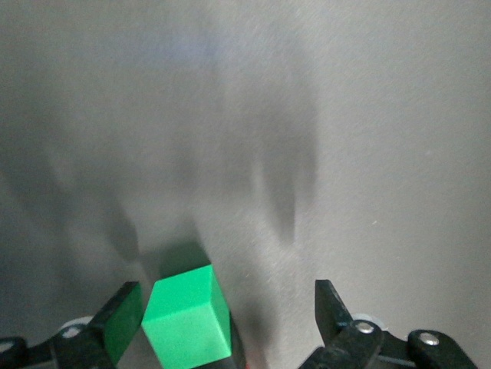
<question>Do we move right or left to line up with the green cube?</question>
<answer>From what I can see, left.</answer>
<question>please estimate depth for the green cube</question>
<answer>Approximately 138 mm.</answer>
